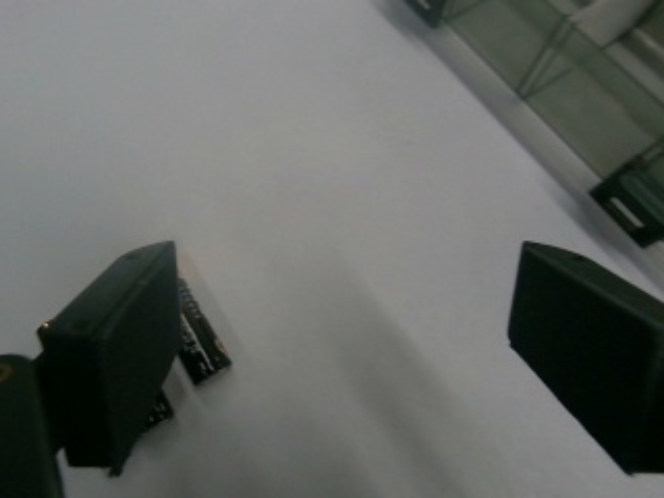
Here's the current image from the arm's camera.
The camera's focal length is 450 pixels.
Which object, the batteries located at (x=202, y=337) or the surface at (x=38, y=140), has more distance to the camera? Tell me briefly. The surface at (x=38, y=140), by depth.
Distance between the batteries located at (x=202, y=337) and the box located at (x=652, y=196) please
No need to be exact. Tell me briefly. Close to 153 mm.
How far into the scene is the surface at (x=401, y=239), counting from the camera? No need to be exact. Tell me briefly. That's 169 mm.
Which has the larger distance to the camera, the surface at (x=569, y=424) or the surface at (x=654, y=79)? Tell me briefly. Looks like the surface at (x=654, y=79).
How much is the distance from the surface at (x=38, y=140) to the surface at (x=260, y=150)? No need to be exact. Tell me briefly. About 93 mm.
